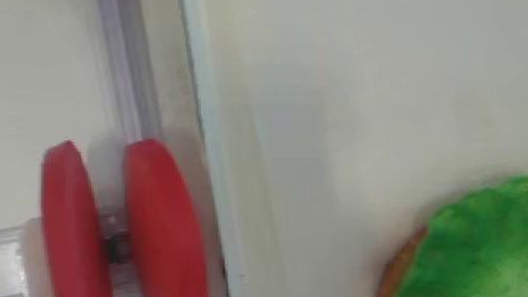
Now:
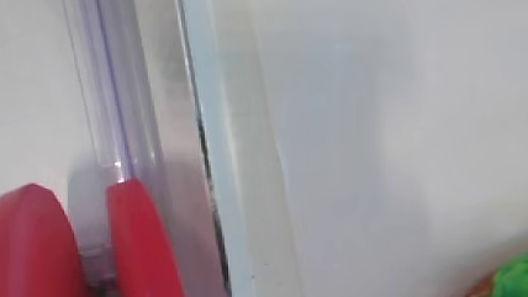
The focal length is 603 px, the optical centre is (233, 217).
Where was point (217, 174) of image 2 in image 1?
[207, 146]
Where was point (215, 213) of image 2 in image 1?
[206, 178]
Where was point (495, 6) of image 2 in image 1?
[420, 12]
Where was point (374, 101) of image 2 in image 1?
[330, 87]
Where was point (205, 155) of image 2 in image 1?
[197, 131]
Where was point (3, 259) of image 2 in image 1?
[59, 185]
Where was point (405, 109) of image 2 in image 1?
[354, 93]
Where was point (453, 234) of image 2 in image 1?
[396, 193]
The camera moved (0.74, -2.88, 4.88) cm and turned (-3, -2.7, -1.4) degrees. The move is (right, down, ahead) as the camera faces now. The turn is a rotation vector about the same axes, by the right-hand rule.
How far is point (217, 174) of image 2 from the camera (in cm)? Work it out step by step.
Match in image 1: (207, 146)
Lens distortion: small
Corrected for the turn = (207, 146) rotated by (3, 2.7, 1.4) degrees = (237, 114)
Shift in y = 114 - 174 = -60 px
Pixels from centre = 114 - 217 = -103 px
Depth = (focal length · move down - pixels from centre · move ahead) / shift = (603 · (-2.88) - (-103) · 4.88) / (-60) = (-1736.64 - (-502.64)) / (-60) = -1234 / (-60) = 20.6 cm
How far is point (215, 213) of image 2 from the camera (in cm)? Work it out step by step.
Match in image 1: (206, 178)
Lens distortion: small
Corrected for the turn = (206, 178) rotated by (3, 2.7, 1.4) degrees = (236, 146)
Shift in y = 146 - 213 = -67 px
Pixels from centre = 146 - 217 = -71 px
Depth = (focal length · move down - pixels from centre · move ahead) / shift = (603 · (-2.88) - (-71) · 4.88) / (-67) = (-1736.64 - (-346.48)) / (-67) = -1390.16 / (-67) = 20.7 cm
